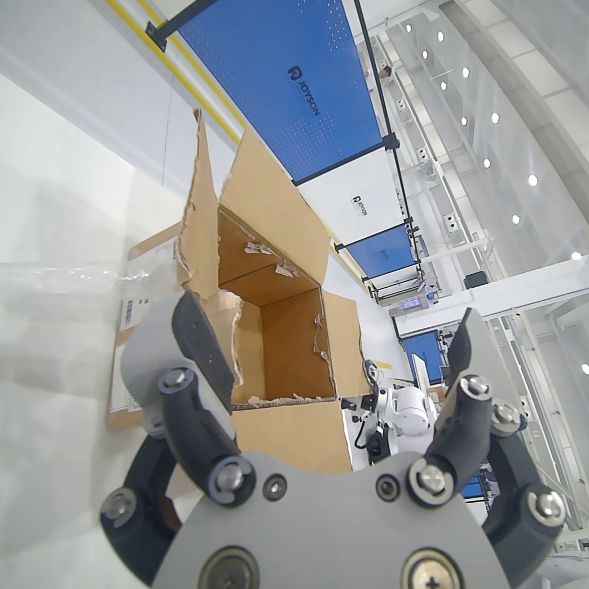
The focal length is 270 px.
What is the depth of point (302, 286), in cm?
56.0
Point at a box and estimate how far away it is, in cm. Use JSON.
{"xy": [251, 253], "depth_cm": 43.1}
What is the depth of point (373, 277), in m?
4.996
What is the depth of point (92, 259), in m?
0.322
